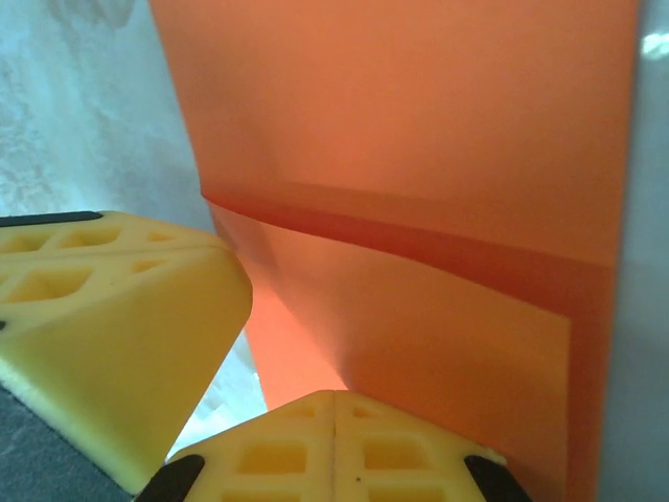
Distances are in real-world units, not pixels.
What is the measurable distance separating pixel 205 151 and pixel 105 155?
71mm

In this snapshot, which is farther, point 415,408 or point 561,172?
point 415,408

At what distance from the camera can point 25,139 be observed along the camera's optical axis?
0.716 feet

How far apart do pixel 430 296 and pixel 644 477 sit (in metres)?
0.04

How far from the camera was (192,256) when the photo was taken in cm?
6.8

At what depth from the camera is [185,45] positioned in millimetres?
93

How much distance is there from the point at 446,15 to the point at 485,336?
1.87 inches

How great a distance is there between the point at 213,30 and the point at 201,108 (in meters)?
0.02

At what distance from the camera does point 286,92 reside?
0.08m

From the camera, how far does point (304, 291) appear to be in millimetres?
95

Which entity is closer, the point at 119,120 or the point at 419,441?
the point at 419,441

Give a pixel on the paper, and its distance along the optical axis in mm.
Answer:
[418, 136], 63 mm

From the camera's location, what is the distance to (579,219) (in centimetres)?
5.2

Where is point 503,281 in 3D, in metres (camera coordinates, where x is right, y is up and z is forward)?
(0.025, -0.004, 0.062)

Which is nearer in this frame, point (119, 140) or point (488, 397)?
point (488, 397)

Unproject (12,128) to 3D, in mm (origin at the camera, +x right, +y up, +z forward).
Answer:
(-182, 72, 229)

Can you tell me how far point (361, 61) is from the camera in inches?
2.55

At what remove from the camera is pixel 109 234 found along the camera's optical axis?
0.262 feet
